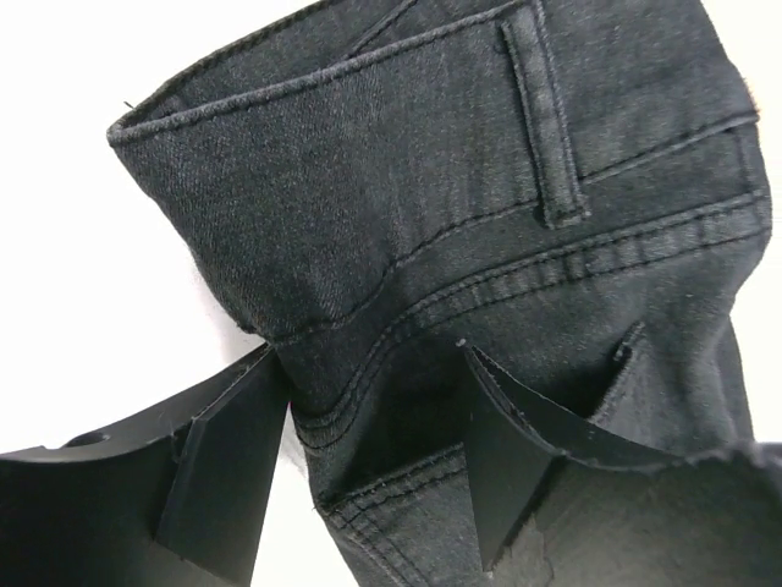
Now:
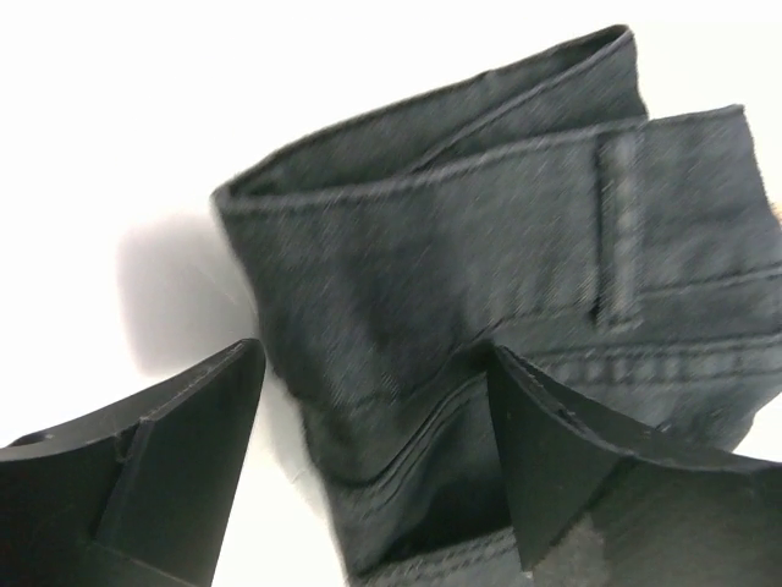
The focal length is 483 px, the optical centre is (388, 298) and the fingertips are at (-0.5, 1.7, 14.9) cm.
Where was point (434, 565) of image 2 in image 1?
[398, 485]
